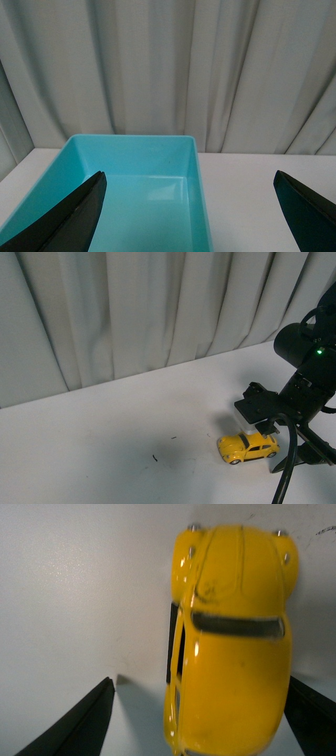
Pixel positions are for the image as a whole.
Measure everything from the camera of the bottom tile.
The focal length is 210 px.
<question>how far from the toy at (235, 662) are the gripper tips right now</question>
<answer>3.9 cm away.</answer>
